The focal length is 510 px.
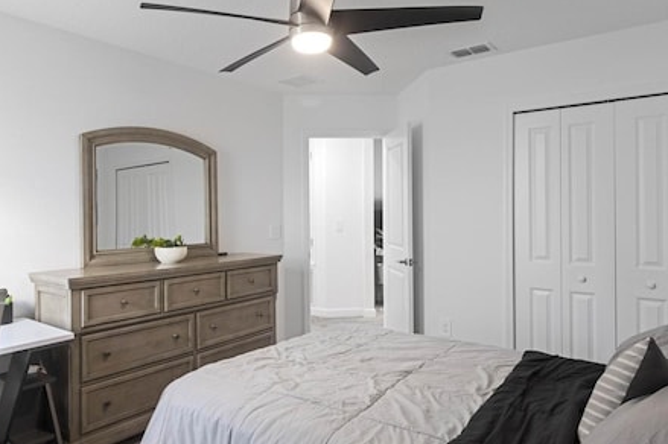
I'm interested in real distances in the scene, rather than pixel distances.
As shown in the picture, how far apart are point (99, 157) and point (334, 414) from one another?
7.89 ft

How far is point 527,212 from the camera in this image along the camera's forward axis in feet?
12.4

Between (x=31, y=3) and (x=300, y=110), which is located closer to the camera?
(x=31, y=3)

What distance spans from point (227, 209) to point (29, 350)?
209cm

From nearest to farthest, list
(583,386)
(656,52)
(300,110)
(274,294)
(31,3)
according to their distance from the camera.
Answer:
(583,386) → (31,3) → (656,52) → (274,294) → (300,110)

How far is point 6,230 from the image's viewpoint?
109 inches

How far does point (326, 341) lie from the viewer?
257 cm

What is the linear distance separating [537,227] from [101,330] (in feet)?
9.71

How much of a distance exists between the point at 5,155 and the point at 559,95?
3.55 meters

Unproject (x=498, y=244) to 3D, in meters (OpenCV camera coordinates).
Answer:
(1.22, 0.16, 3.87)

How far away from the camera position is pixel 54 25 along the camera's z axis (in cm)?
291

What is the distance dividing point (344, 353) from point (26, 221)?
6.58 feet

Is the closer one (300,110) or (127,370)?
(127,370)

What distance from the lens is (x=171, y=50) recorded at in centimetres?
345

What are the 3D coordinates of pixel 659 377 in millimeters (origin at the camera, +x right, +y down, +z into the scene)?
(888, 426, 1462)

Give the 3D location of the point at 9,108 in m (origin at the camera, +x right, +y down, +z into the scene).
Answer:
(-1.86, -0.65, 2.78)

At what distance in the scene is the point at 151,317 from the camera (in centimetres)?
297

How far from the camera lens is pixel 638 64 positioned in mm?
3308

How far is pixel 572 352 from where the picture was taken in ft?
11.8

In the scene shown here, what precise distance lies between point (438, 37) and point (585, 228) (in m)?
1.62

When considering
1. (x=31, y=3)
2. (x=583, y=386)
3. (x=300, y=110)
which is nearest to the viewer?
(x=583, y=386)

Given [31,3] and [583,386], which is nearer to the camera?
[583,386]

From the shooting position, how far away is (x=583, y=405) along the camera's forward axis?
1719 millimetres
